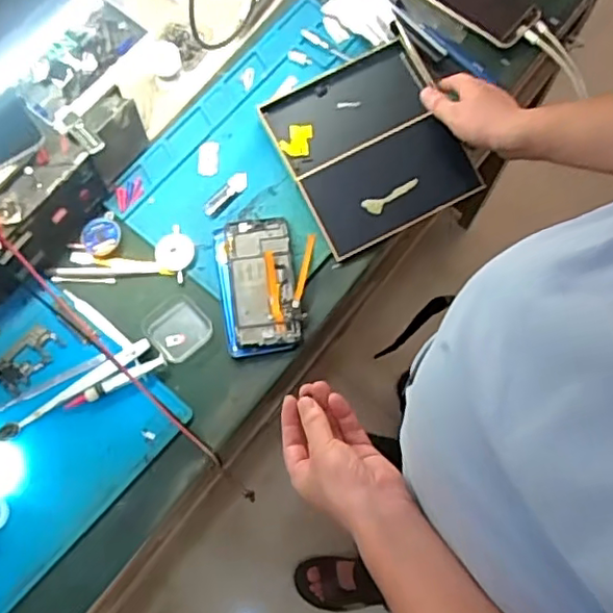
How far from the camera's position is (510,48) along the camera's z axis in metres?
0.820

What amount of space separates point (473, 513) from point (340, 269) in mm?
382

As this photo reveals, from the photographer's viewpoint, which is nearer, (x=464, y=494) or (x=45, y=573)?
(x=464, y=494)

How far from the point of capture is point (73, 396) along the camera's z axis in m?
0.668

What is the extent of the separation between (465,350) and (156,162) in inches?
19.16

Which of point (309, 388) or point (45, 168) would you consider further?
point (45, 168)

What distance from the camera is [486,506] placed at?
379 mm

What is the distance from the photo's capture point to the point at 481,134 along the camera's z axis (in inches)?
26.54

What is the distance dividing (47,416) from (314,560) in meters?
0.793

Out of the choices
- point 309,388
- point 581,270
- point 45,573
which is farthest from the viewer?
point 45,573

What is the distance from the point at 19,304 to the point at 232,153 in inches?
11.59

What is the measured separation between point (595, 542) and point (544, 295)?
0.512 feet

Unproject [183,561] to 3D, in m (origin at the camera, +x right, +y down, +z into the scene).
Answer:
(-0.252, 0.521, 1.264)

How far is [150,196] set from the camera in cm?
75.2

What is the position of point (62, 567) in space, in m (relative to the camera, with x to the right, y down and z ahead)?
(-0.243, 0.260, 0.612)

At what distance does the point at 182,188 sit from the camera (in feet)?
2.491

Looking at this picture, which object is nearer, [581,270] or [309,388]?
[581,270]

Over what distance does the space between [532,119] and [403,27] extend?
10.73 inches

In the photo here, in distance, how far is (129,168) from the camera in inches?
30.19

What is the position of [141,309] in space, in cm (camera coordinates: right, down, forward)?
(-18.2, 0.5, 70.8)

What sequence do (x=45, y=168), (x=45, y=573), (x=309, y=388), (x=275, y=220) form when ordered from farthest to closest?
(x=275, y=220)
(x=45, y=168)
(x=45, y=573)
(x=309, y=388)

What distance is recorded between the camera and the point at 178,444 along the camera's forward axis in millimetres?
657

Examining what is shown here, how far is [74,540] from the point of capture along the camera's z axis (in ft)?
2.045
